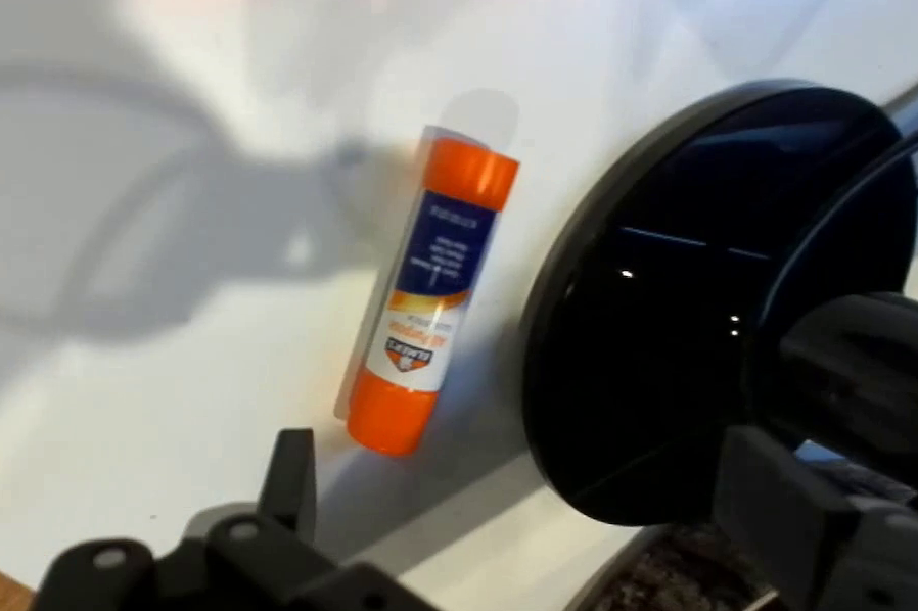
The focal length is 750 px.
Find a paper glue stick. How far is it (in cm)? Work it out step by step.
Location: (423, 296)
Opposite edges: (376, 451), (478, 146)
Size in pixels = √((478 − 376)² + (451 − 146)²) = 322 px
Actual size ≈ 10.4 cm
Depth = focal length × actual size ÷ size in pixels = 750 × 10.4 ÷ 322 = 24.2 cm
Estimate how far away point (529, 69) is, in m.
0.248
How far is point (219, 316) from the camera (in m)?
0.239
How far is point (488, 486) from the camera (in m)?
0.320
